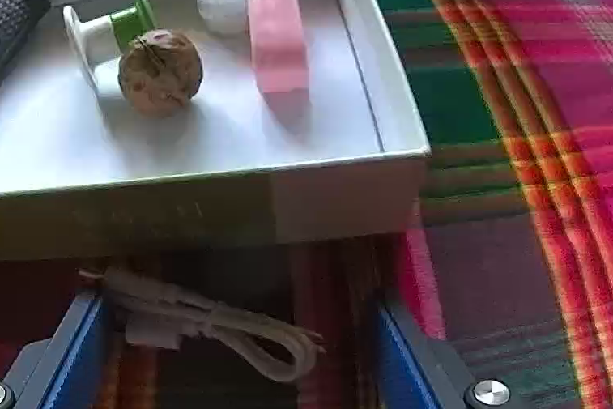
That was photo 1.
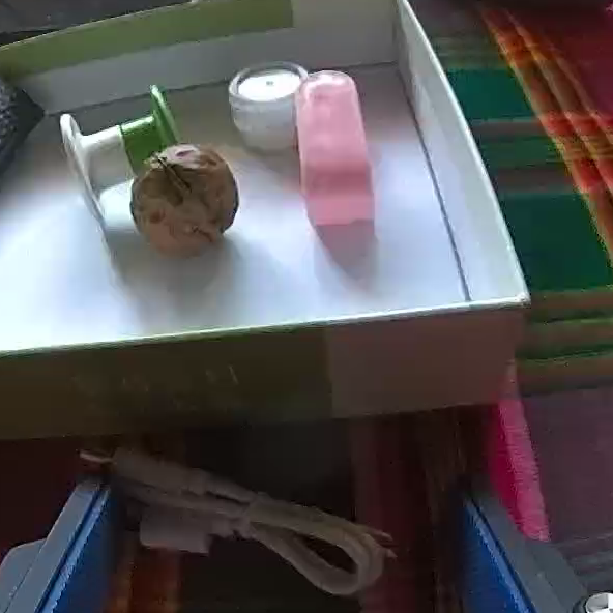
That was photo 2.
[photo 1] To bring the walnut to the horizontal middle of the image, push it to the right.
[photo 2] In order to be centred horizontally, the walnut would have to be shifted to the right.
